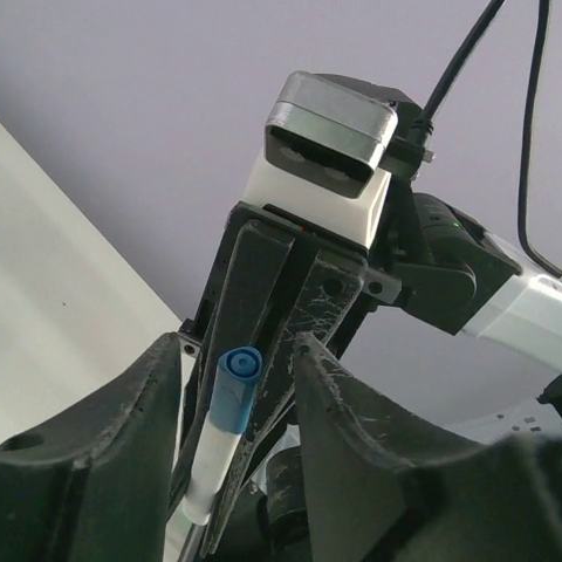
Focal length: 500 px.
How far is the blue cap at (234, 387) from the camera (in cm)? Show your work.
Physical size ≈ 1.1 cm
Edges: (214, 382), (253, 393)
Size in pixels = sqrt((253 - 214)^2 + (393 - 382)^2) = 41 px
Distance from the camera = focal length * physical size / size in pixels = 500 * 1.1 / 41 = 13.4 cm
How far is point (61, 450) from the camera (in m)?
0.067
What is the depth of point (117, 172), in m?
0.716
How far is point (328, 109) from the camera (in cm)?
17.2
